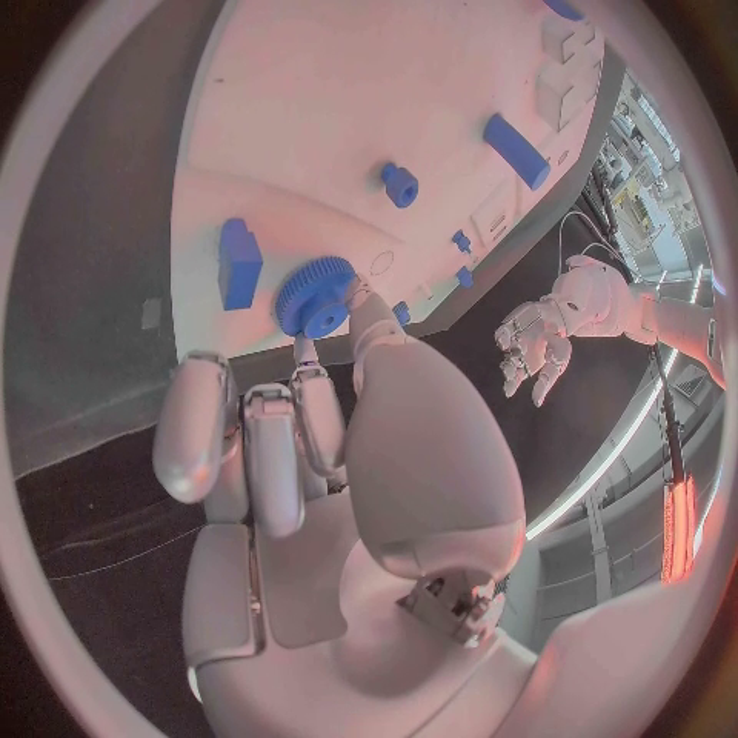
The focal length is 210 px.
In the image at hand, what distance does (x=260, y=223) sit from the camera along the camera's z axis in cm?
7.7

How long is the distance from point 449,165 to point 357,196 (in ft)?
0.199

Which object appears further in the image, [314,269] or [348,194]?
[314,269]

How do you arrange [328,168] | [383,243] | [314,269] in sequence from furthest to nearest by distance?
[383,243] > [314,269] > [328,168]

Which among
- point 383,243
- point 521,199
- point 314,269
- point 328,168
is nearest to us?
point 328,168

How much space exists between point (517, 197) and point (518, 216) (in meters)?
0.073

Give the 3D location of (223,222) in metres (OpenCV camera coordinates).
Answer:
(-0.056, -0.048, 0.065)

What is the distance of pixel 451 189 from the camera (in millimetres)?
112

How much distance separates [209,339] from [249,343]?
3.3 centimetres

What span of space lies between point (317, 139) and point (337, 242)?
0.063m

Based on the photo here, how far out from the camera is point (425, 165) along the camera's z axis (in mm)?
82

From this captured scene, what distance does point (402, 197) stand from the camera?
0.076 meters

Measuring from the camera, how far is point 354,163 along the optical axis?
0.066 m

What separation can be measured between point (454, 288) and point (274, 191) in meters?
0.349

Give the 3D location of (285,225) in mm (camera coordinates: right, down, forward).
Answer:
(-36, -55, 85)

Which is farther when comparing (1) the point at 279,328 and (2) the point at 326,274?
(1) the point at 279,328

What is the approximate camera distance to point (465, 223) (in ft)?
0.574

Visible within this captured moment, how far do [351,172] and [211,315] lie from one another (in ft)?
0.309

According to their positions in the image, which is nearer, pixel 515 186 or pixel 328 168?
pixel 328 168

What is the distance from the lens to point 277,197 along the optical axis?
72mm

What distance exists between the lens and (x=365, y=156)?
0.214 feet

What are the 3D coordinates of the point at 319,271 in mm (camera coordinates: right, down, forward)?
(-25, -45, 113)

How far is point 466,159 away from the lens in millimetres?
88
